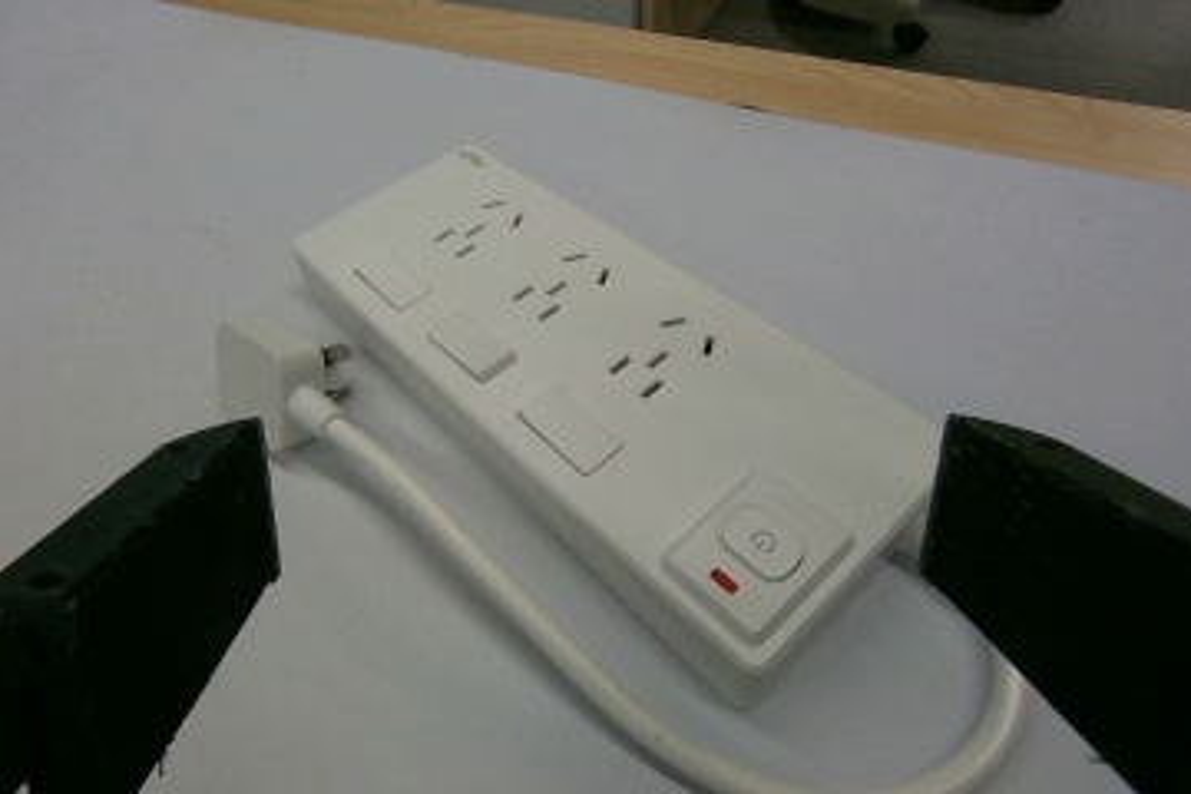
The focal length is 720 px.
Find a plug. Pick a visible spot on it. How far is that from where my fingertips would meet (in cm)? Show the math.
Where the fingertips would meet: pixel (591, 438), depth ≈ 11.2 cm
Plug: pixel (276, 362), depth ≈ 20.7 cm
Ahead = object depth - fingertip depth = 20.7 - 11.2 = 9.5 cm
Right of the fingertips ≈ -8.3 cm
Down from the fingertips ≈ -1.6 cm
Total distance = √(ahead² + right² + down²) = √(9.5² + (-8.3)² + (-1.6)²) = 12.7 cm
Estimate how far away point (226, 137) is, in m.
0.365
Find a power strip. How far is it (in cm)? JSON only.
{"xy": [722, 468], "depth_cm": 18.3}
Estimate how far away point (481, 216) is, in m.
0.260
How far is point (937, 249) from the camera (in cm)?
26.0
